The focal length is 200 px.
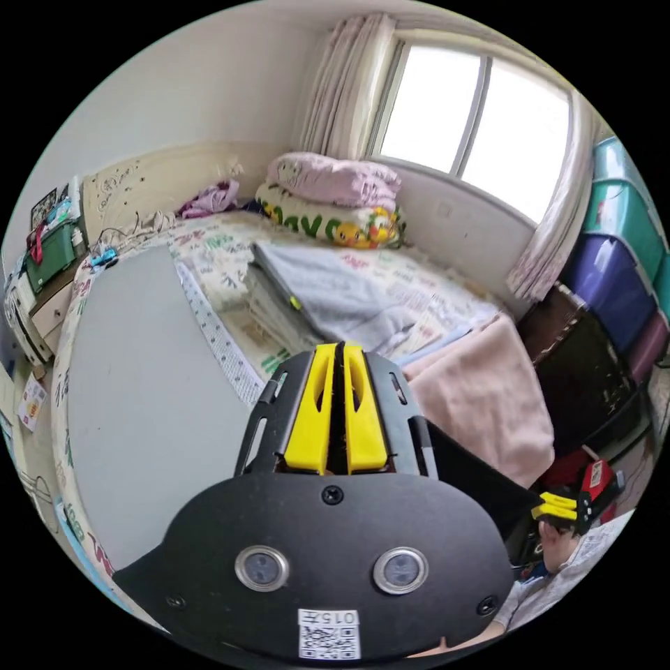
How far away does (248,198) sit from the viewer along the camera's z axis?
1.31m

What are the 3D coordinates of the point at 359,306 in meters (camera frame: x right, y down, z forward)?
(0.050, -0.081, 0.444)

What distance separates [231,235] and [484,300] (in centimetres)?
147.7

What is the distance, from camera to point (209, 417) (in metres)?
0.29

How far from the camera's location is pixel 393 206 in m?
0.99

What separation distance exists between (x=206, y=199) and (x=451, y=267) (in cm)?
186.8

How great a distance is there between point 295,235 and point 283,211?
0.834 feet

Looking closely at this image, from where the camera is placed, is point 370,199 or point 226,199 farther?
point 226,199

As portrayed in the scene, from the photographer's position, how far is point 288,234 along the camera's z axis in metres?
0.97

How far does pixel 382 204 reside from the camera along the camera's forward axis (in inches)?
35.63

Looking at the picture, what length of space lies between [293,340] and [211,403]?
0.21 meters

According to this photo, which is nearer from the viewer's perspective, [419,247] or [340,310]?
[340,310]

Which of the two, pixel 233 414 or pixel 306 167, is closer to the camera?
pixel 233 414

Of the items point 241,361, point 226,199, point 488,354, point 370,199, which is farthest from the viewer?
point 226,199

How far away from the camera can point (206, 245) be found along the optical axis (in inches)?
29.48

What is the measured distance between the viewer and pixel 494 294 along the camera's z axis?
41.96 inches

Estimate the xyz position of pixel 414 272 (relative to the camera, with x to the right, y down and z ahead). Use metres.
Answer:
(0.411, -0.363, 0.952)

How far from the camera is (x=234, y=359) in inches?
15.18

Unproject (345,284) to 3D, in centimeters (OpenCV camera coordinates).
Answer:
(2.0, -14.6, 49.0)

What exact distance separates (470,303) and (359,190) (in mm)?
795

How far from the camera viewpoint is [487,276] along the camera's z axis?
105.1cm

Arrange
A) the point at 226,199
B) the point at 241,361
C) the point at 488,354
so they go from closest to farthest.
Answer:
the point at 488,354
the point at 241,361
the point at 226,199

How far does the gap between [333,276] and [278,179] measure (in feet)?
3.55
